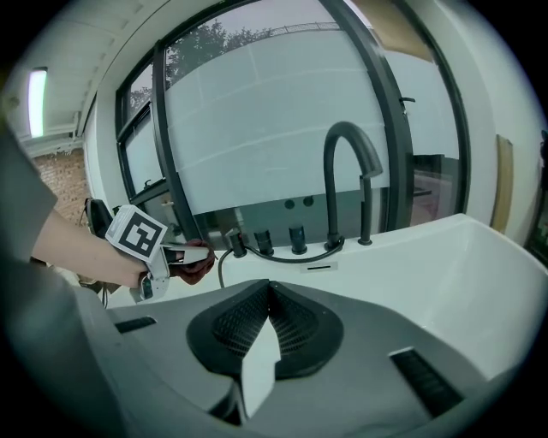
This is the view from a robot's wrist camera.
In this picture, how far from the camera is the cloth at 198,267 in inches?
10.0 inches
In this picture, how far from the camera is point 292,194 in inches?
31.0 inches
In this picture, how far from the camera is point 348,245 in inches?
12.7 inches
